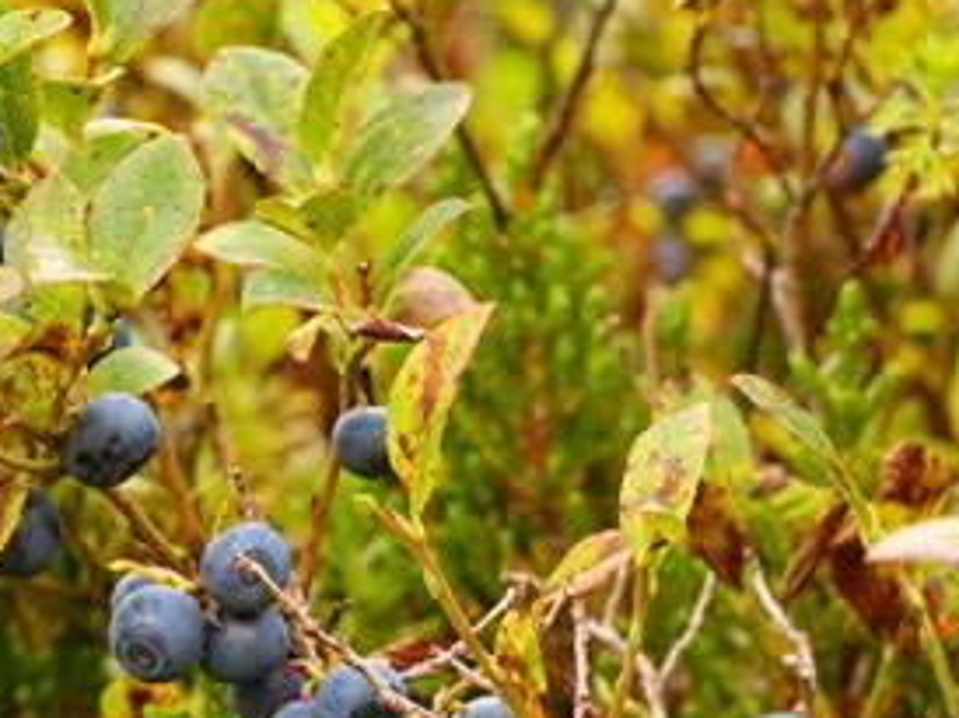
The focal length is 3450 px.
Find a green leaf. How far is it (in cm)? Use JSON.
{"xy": [428, 401], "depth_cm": 31.8}
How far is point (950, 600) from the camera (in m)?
0.38
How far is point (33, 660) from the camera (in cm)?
43.4
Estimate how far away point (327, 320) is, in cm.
33.9
